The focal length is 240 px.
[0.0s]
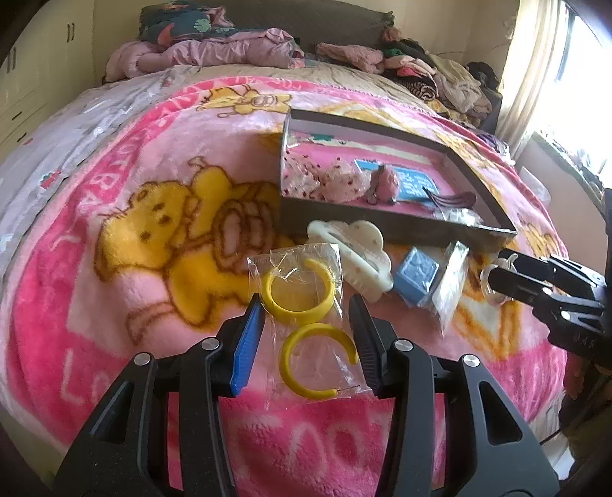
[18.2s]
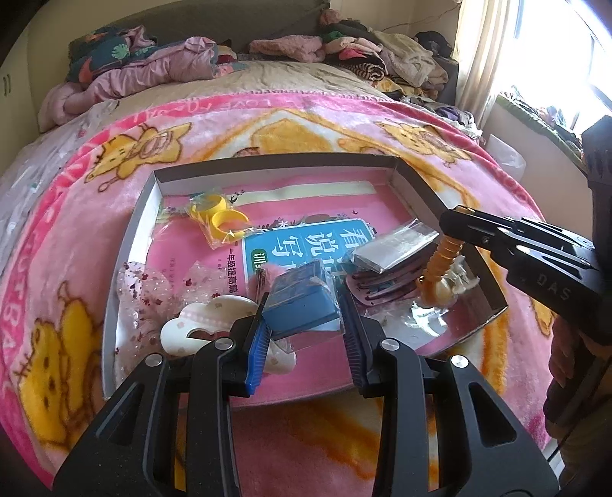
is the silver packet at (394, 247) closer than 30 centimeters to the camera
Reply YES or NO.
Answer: YES
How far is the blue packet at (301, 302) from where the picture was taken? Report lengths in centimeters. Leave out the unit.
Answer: 9.1
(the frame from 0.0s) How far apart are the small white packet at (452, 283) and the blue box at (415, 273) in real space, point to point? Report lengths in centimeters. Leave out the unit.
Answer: 4.4
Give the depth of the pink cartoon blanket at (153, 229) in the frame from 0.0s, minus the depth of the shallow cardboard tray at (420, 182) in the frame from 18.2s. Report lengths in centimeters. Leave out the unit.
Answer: -7.3
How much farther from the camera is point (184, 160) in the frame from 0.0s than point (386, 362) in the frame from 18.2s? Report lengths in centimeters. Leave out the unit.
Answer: 17.9
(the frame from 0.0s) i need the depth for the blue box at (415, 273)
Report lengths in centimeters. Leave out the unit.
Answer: 16.3
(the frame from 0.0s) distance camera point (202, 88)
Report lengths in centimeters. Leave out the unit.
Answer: 43.8
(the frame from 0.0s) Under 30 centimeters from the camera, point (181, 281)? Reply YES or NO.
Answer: YES
